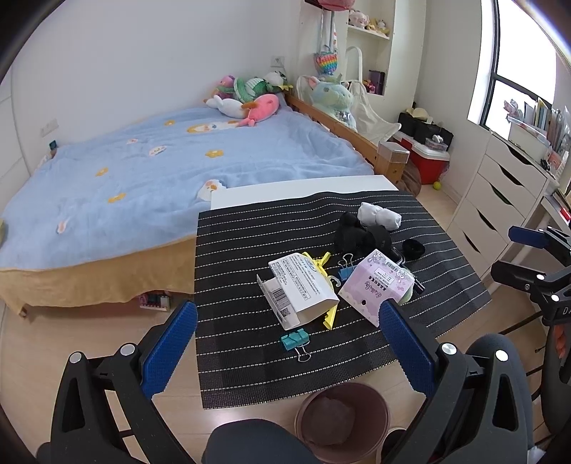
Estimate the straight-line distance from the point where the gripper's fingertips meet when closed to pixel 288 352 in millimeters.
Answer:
107

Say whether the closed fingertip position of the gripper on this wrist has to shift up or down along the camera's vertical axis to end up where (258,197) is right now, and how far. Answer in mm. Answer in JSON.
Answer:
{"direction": "up", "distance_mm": 116}

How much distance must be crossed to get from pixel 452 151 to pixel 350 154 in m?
1.345

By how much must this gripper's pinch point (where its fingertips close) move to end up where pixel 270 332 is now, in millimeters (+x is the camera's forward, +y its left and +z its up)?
(89, 19, -61)

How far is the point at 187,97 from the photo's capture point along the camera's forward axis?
1108 mm

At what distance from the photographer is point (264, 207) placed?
14.50 inches

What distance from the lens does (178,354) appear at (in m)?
0.081

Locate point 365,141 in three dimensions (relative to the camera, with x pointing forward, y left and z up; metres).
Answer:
(0.584, -0.233, 0.304)

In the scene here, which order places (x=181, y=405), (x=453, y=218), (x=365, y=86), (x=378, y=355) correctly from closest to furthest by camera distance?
(x=378, y=355)
(x=181, y=405)
(x=453, y=218)
(x=365, y=86)

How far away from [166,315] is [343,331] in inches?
28.65

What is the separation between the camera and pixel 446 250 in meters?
0.311

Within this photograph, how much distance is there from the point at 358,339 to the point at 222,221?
26.2 centimetres

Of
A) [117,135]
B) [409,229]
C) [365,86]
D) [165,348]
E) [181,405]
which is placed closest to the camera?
[165,348]

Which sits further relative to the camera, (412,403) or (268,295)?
(412,403)

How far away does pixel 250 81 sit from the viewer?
1043mm

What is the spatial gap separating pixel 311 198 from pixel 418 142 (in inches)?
56.55

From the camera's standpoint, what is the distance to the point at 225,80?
41.57 inches

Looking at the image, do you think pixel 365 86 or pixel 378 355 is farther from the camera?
pixel 365 86

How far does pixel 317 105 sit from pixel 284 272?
1166mm

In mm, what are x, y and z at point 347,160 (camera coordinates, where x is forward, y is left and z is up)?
(560, -164, 224)

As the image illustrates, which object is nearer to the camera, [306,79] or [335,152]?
[335,152]

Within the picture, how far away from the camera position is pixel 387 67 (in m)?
1.078

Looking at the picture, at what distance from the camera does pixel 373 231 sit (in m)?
0.281

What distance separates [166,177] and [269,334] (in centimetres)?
57.6

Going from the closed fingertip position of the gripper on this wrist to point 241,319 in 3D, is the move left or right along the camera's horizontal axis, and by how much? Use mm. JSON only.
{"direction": "left", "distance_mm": 51}

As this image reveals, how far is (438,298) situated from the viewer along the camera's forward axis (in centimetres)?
24.6

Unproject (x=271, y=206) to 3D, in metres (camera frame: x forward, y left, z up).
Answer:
(0.371, 0.028, 0.061)
